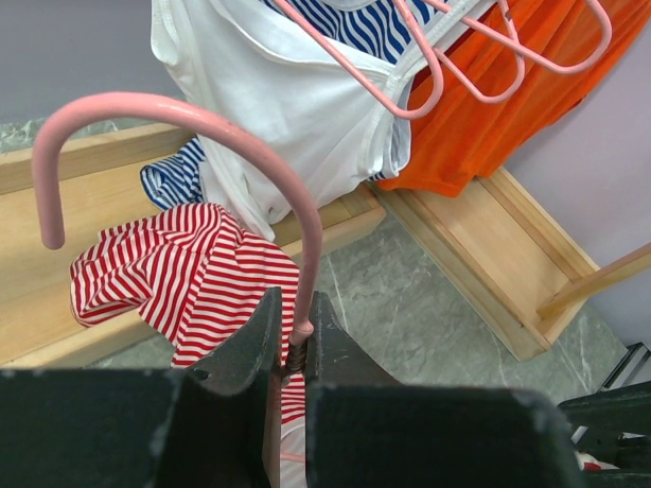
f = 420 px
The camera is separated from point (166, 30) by 12 inches.
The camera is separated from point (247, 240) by 17 inches.
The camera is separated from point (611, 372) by 26 inches.
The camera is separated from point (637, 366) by 27 inches.
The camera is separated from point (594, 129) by 26 inches.
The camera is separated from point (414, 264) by 24 inches.
